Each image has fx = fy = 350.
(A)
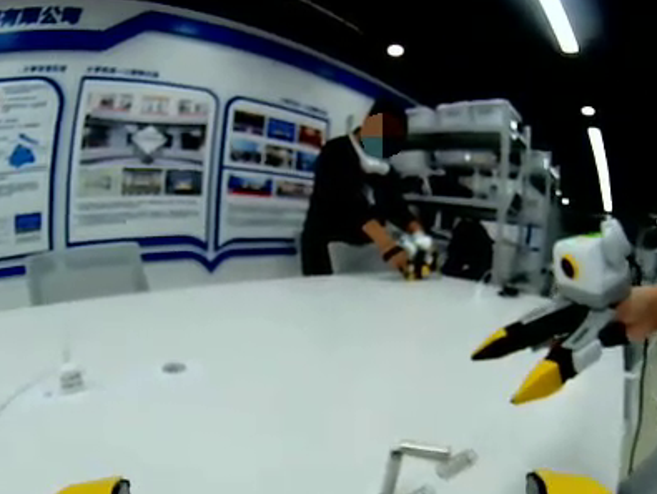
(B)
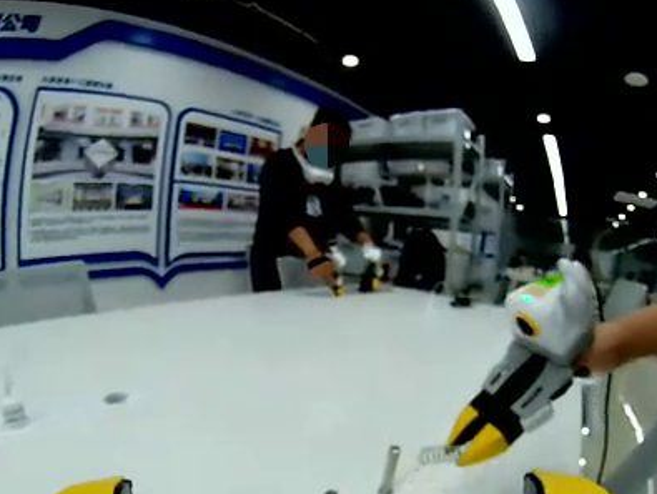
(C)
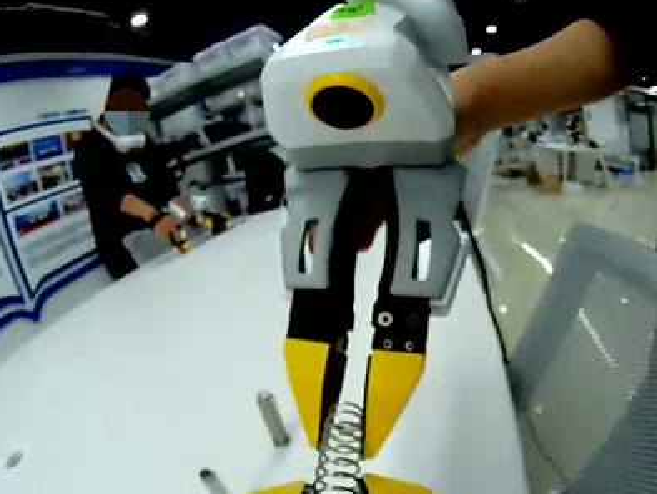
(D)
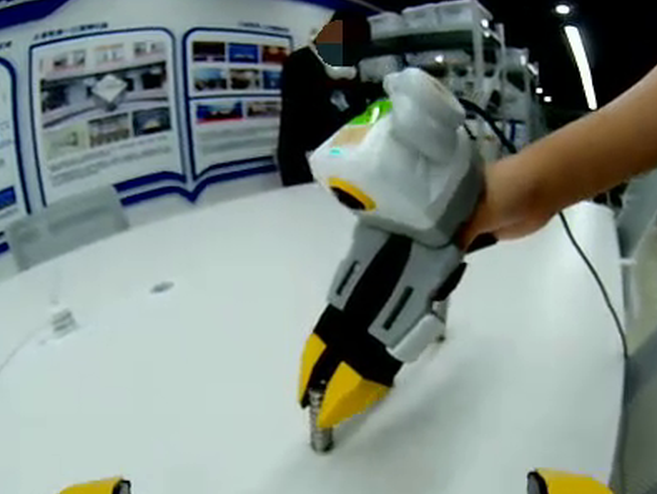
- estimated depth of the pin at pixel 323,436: 21 centimetres
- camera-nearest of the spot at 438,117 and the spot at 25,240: The spot at 438,117
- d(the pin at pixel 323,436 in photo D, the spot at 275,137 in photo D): 271 centimetres
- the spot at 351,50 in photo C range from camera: 11 centimetres
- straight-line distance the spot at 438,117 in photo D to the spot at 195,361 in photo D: 31 centimetres
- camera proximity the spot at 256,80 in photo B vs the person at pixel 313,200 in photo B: The person at pixel 313,200 in photo B
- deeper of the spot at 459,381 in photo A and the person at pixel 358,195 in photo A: The person at pixel 358,195 in photo A
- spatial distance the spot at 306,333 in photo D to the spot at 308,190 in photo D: 99 centimetres
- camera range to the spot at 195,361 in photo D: 33 centimetres
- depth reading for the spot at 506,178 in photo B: 330 centimetres
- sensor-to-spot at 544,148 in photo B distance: 428 centimetres
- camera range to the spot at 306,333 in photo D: 37 centimetres
